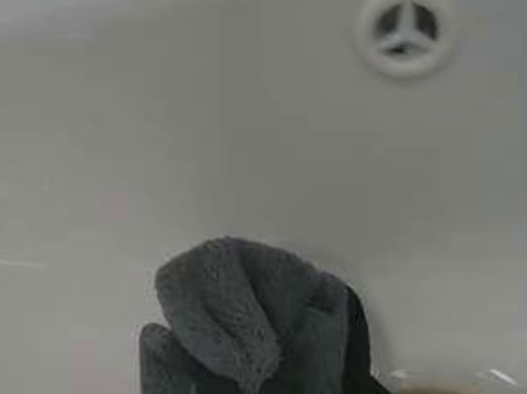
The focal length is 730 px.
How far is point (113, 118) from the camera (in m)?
0.25
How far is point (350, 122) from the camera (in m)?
0.23
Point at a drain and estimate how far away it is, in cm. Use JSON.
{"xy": [402, 34], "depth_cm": 21.2}
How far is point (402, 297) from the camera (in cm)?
25.1
